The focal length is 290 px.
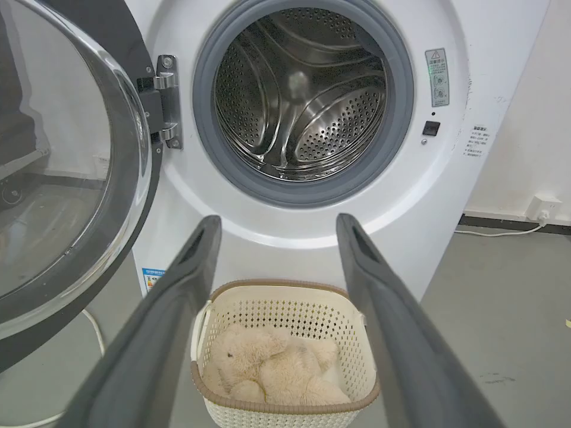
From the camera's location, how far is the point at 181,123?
0.459m

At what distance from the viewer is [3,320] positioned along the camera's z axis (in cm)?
23.6

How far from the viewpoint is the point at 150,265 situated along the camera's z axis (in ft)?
1.950

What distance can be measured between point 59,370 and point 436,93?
823 mm

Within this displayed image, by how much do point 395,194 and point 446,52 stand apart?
0.226 metres

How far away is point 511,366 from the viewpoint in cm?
64.0

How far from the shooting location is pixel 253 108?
2.555ft

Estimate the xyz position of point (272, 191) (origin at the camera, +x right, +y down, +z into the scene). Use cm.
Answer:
(-2.5, -4.0, 52.5)

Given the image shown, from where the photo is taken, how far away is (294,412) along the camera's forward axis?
1.296 ft

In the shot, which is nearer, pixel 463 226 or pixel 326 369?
pixel 326 369

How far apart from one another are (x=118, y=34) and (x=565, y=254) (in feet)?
4.705

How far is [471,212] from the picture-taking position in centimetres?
110.4

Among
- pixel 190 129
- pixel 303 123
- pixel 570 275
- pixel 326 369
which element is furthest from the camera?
pixel 570 275

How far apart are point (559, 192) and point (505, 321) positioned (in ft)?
2.122

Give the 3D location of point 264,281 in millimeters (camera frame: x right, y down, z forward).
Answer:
(-43, 136, 589)

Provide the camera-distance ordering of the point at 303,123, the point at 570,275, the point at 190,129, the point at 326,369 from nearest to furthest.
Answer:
the point at 190,129
the point at 326,369
the point at 303,123
the point at 570,275

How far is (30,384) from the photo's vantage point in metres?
0.519

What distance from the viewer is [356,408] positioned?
40.5 centimetres

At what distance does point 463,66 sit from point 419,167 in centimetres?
15.8

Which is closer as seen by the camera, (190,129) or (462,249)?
(190,129)

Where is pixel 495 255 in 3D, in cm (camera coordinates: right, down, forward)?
(72.0, 14.3, 98.6)

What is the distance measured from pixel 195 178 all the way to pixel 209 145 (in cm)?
6.8
